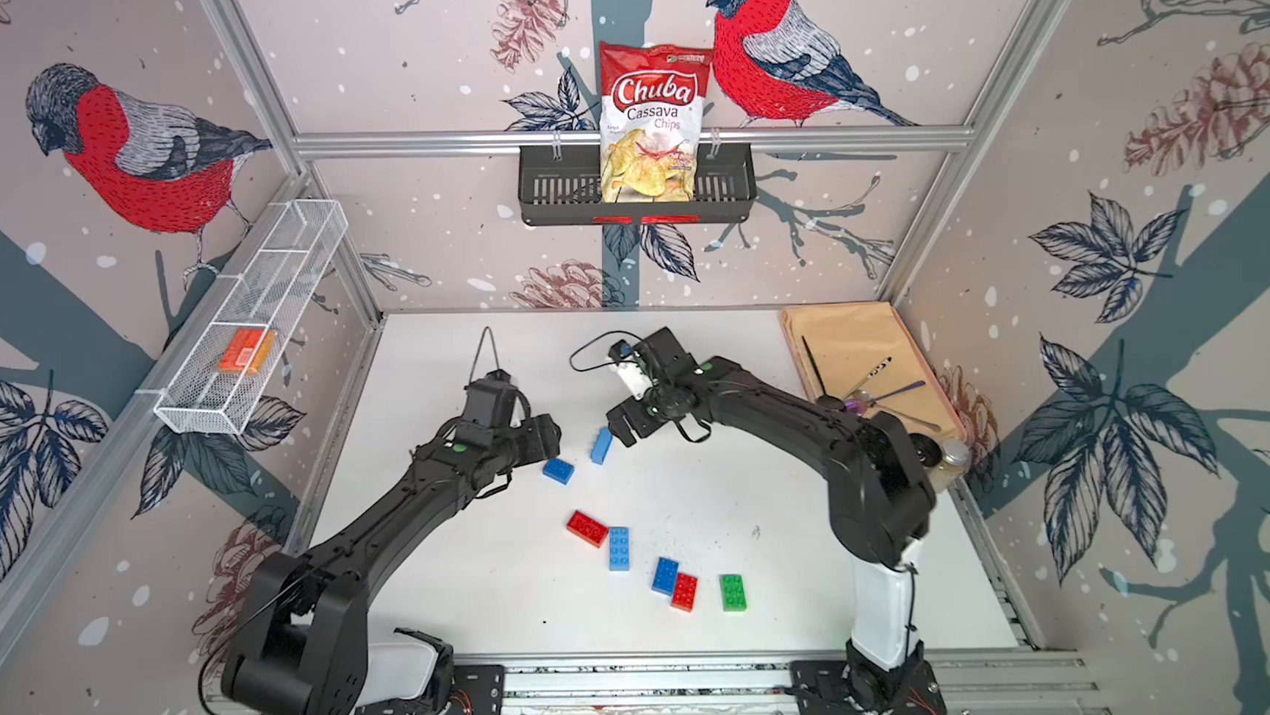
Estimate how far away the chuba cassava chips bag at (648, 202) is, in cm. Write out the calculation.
Real size: about 14.8 cm
Endpoints: (604, 202), (691, 203)
Size in pixels = sqrt((691 - 604)^2 + (203 - 202)^2) = 87 px
Focal length: about 530 px
Depth = focal length * real size / size in pixels = 530 * 14.8 / 87 = 90.2 cm
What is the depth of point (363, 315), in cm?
124.9
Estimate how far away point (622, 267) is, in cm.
121.5
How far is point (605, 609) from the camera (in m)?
0.824
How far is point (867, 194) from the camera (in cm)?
109.0
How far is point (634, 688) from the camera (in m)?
0.761
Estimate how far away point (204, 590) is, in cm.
76.1
